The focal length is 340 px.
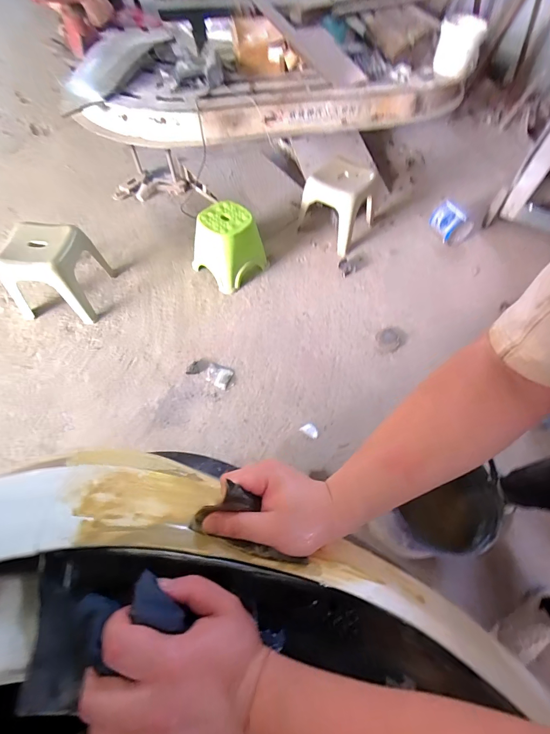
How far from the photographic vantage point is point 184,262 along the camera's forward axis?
5.780 ft

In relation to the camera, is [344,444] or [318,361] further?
[318,361]

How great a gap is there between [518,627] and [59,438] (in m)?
1.57

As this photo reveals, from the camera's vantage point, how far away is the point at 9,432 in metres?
1.27

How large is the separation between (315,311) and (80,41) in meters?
1.56

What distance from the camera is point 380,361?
1.47 m

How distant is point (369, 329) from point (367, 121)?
3.464ft

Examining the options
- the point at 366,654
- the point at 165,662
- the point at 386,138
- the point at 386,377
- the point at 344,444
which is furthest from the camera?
the point at 386,138

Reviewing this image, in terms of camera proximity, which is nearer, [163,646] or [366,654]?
[163,646]

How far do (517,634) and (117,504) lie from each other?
1.19 meters

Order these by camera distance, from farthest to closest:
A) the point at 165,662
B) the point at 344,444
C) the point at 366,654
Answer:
the point at 344,444 > the point at 366,654 > the point at 165,662

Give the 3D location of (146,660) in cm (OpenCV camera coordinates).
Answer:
(-8.3, 18.9, 21.7)

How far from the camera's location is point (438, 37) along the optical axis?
1682 millimetres

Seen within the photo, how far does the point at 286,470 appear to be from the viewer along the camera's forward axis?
330 millimetres

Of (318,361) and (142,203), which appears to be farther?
(142,203)

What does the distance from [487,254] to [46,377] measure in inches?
85.90

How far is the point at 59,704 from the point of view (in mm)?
240

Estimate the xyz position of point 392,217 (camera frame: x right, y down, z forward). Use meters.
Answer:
(0.686, -0.871, 1.981)

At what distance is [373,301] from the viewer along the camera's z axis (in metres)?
1.65

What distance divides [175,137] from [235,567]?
167.9 cm

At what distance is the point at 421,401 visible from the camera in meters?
0.35

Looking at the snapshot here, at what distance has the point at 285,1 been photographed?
1.68 meters

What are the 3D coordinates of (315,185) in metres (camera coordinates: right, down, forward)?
(0.188, -0.839, 1.567)
